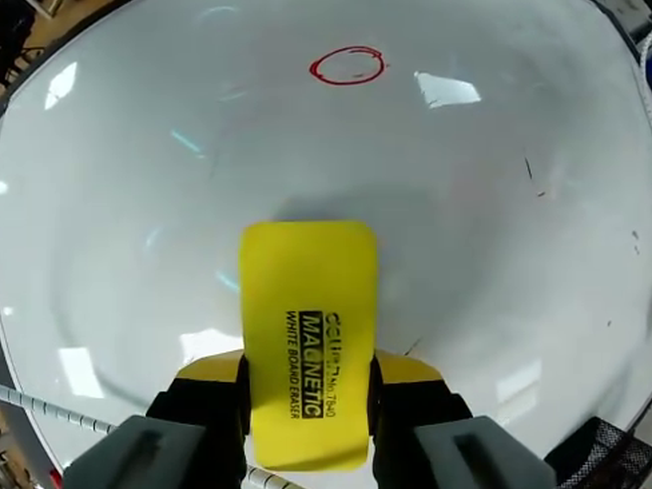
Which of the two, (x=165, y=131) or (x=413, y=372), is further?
(x=165, y=131)

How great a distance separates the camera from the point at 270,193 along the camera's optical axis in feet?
0.414

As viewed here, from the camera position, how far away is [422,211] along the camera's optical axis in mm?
127

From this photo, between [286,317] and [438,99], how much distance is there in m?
0.132

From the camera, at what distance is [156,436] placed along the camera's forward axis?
0.045m

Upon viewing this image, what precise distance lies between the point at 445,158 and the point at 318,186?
6.6 centimetres

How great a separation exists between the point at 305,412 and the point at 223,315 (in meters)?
0.060

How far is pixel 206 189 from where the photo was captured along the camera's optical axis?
126 mm

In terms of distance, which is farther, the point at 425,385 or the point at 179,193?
the point at 179,193

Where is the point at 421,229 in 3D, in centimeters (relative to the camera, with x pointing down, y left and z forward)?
(-0.7, -4.5, 12.6)

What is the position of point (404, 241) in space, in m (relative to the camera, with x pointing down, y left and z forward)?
(-0.001, -0.036, 0.126)

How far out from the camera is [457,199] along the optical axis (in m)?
0.127

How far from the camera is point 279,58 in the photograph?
0.130 m

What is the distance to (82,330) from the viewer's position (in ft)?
0.395

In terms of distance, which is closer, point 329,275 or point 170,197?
point 329,275

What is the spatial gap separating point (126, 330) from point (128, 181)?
3.29 inches

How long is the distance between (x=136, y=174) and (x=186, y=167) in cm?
3.3

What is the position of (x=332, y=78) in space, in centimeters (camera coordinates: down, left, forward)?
(-8.7, -0.4, 12.9)

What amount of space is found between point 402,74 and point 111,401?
0.263m

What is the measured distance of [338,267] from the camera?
0.300 feet

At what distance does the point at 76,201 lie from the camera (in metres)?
0.124
